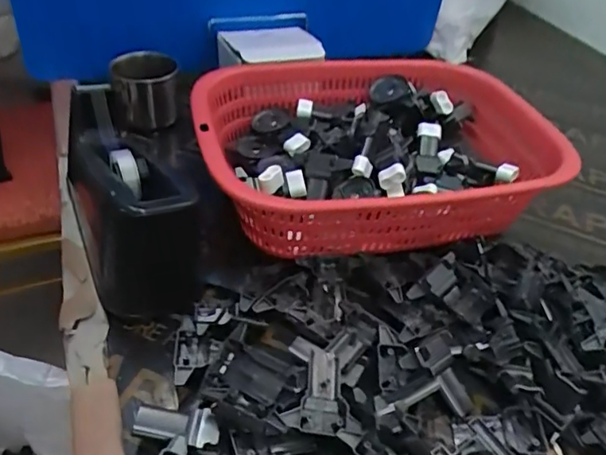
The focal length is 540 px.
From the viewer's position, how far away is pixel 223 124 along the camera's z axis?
1.845 feet

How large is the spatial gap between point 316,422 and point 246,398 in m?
0.050

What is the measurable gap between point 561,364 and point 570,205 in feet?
0.846

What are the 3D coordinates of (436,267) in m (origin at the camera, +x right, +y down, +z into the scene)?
(0.113, 0.034, 0.459)

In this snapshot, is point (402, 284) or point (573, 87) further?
point (573, 87)

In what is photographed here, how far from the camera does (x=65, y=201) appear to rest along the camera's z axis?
0.528m

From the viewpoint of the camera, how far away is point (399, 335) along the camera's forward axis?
0.413 meters

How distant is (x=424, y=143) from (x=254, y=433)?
1.178 ft

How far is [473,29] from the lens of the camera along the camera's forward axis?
848 millimetres

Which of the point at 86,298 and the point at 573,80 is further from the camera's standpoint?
the point at 573,80

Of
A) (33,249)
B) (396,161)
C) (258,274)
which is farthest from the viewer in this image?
(33,249)

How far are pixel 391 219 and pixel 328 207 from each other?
0.065 meters

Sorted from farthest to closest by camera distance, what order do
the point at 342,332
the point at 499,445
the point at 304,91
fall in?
the point at 304,91 > the point at 342,332 > the point at 499,445

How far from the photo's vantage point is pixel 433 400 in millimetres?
380

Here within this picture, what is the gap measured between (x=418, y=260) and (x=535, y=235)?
15.8 centimetres

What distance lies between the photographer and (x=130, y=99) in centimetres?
67.0

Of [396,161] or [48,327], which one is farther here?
[48,327]

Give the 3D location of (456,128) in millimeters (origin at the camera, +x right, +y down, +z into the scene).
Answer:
(167, -107, 587)

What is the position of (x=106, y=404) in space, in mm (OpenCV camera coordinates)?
(-133, 120, 366)

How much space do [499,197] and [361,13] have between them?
476mm

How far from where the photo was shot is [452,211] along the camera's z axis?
45.6 centimetres

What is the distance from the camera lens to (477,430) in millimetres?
363

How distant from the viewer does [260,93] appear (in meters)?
0.558
